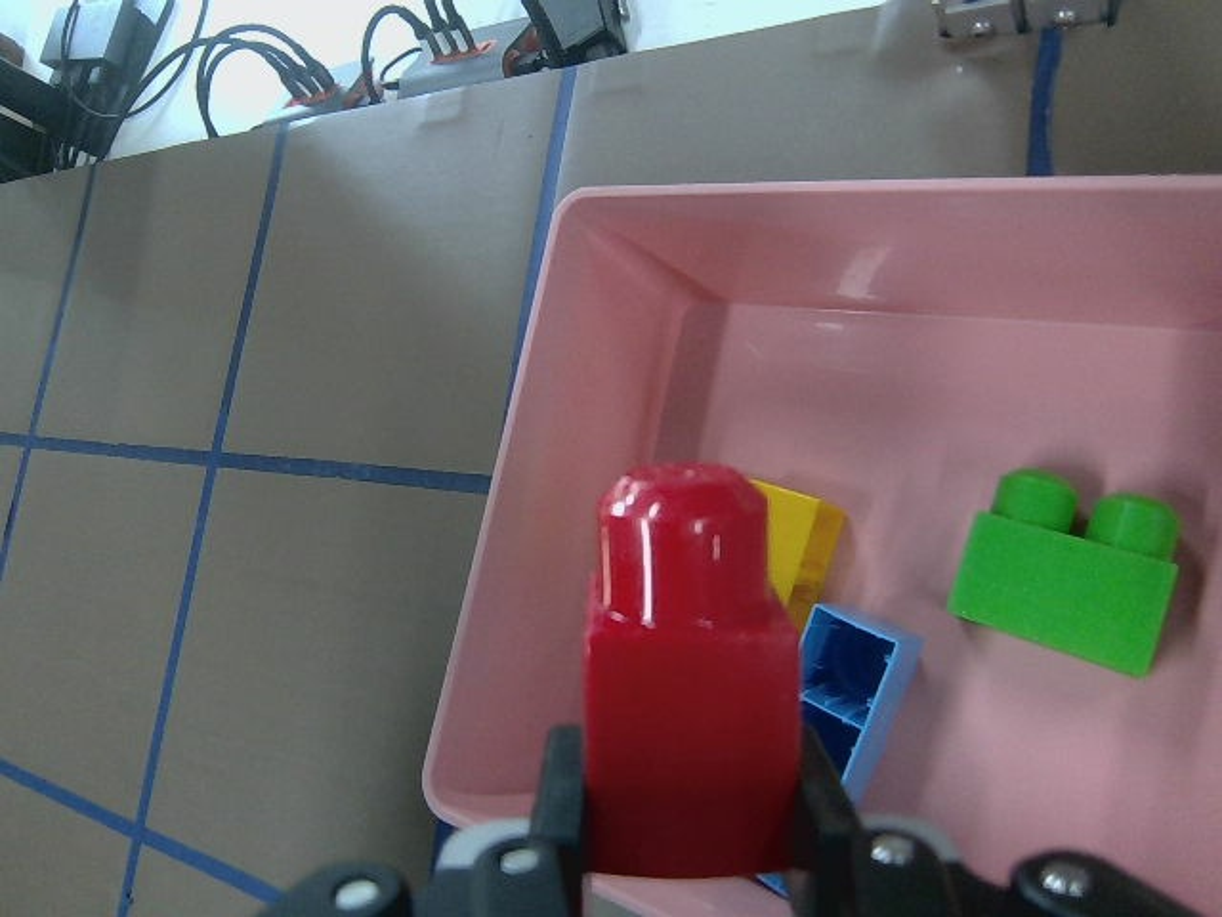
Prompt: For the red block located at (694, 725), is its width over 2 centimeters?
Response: Yes

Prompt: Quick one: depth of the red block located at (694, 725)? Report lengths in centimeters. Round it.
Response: 14 centimeters

